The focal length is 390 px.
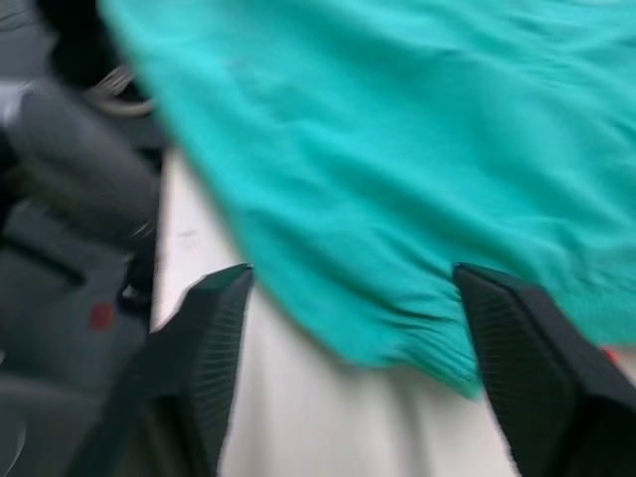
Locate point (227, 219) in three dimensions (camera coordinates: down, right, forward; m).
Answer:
(-0.008, -0.037, 0.166)

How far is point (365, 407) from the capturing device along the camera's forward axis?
0.148 metres

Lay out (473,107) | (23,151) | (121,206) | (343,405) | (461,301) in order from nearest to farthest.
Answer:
1. (461,301)
2. (343,405)
3. (473,107)
4. (23,151)
5. (121,206)

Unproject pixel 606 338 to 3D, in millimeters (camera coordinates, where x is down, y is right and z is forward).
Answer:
(45, 130, 173)

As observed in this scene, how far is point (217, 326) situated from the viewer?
2.79 inches

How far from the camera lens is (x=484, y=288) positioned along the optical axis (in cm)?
8.4

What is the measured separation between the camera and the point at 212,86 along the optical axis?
0.185 metres

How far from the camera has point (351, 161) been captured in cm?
17.6

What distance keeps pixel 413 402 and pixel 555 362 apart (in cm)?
10.0

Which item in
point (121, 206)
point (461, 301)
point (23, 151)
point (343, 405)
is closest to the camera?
point (461, 301)

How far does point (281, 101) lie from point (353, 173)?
0.052 meters

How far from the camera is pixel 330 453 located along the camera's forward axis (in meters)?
0.140

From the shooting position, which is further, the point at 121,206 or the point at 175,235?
the point at 121,206

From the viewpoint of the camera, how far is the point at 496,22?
0.253 metres

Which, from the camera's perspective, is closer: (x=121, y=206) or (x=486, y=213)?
(x=486, y=213)

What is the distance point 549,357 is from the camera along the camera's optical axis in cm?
6.4

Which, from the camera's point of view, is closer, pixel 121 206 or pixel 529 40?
pixel 529 40

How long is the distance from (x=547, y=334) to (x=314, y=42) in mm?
194

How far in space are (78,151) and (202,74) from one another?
9.01 inches

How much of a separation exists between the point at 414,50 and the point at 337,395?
0.593 feet

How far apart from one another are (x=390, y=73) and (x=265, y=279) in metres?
0.133

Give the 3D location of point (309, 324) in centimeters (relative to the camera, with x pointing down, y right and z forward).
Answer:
(3.4, -0.2, 15.3)

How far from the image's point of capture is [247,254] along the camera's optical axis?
0.524 ft
